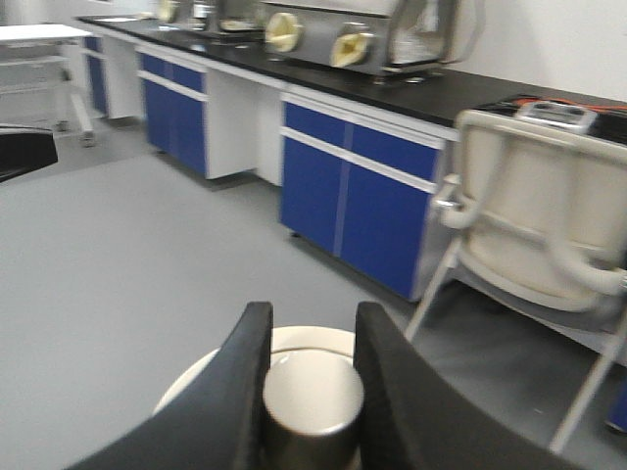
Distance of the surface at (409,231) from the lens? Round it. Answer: About 1.6 m
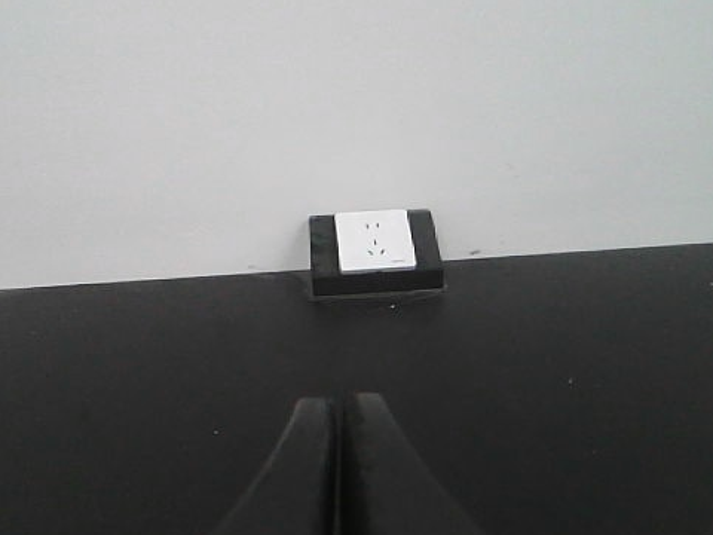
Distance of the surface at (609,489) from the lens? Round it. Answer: About 0.5 m
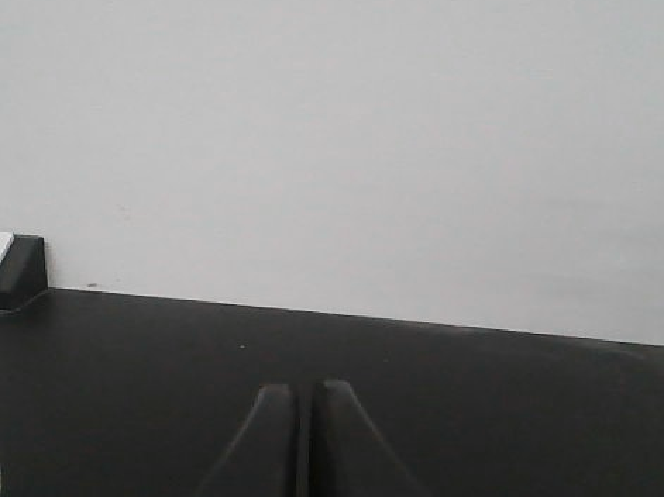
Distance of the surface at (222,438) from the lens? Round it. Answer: About 0.6 m
